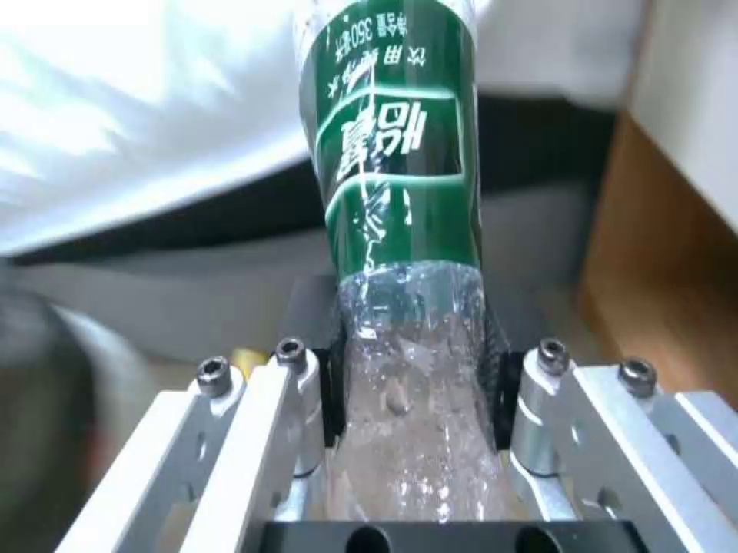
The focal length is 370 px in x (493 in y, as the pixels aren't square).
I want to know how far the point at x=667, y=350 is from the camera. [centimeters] It's 52.9 centimeters away.
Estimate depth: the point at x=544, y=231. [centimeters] Around 57.2 centimeters.
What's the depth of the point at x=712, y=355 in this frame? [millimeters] I'd estimate 517 millimeters.
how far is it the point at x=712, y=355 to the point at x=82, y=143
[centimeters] That's roughly 81.9 centimeters.
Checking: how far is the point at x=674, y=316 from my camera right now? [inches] Looks like 22.0 inches.
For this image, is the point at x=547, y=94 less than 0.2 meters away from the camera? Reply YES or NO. NO
